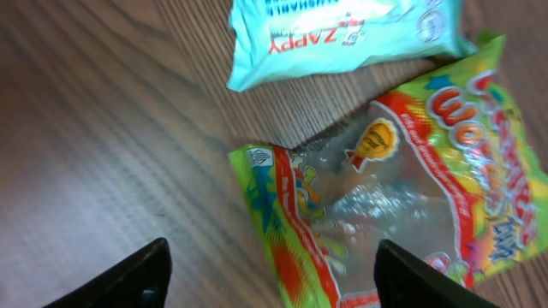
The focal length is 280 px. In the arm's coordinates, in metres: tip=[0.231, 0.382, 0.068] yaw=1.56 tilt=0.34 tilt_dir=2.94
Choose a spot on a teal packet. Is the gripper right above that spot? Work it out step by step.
Teal packet: pixel (303, 38)
Where the gripper would land: (264, 209)
Offset right in the image ≈ 0.018 m
Offset up in the image ≈ 0.087 m
Image right, in the arm's axes = (cos(yaw), sin(yaw)) = (cos(1.56), sin(1.56)) = (0.011, 1.000)
Image up, in the arm's axes = (-sin(yaw), cos(yaw)) = (-1.000, 0.011)
Move = offset right · image right + offset up · image up = 0.018 · (0.011, 1.000) + 0.087 · (-1.000, 0.011) = (-0.087, 0.019) m
New position = tip + move = (0.231, 0.382) + (-0.087, 0.019) = (0.144, 0.401) m
Length of the move = √((-0.087)² + 0.019²) = 0.089 m
Lined up (within 0.02 m)? 0.089 ≥ 0.02, so no
